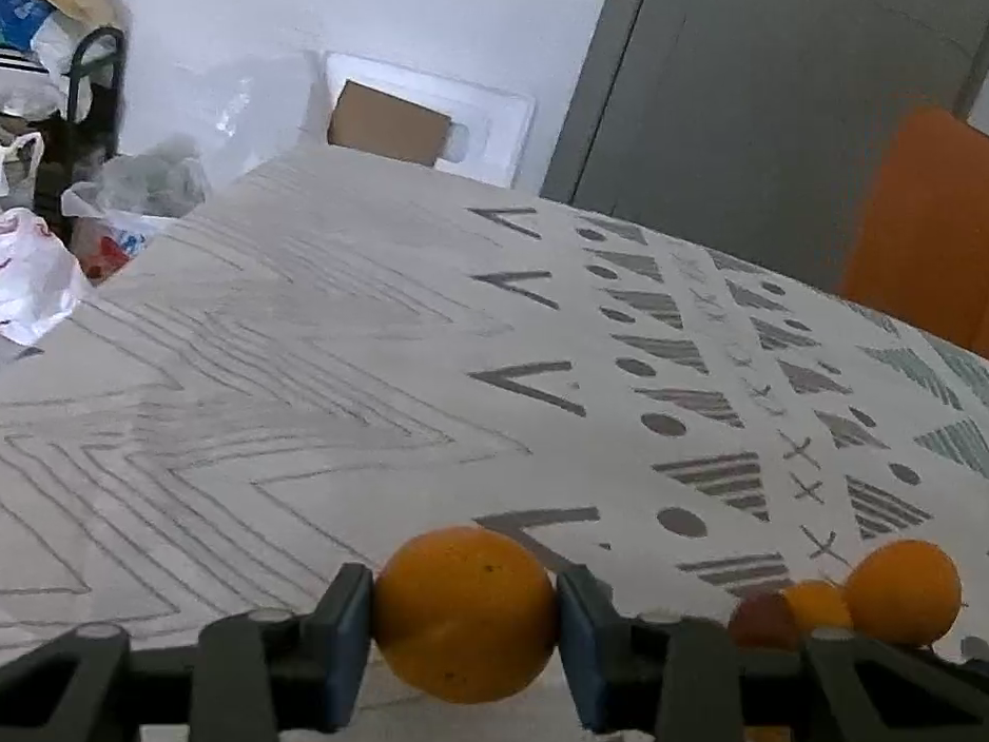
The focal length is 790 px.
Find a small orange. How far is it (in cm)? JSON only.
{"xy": [462, 604], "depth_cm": 13.3}
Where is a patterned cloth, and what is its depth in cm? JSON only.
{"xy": [362, 352], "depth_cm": 29.4}
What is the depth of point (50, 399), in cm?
22.3
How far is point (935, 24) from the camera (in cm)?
139.5
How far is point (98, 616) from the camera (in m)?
0.170
